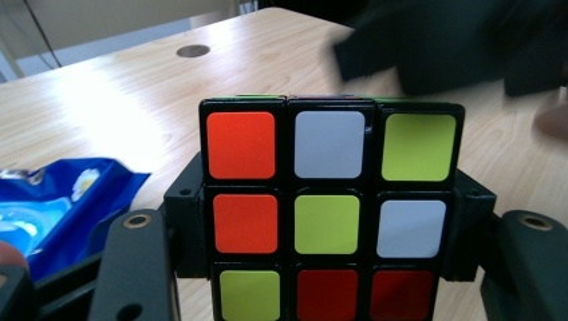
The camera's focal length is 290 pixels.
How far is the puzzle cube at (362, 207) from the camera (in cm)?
7.4
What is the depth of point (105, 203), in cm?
17.2
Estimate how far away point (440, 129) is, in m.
0.070
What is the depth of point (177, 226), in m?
0.075
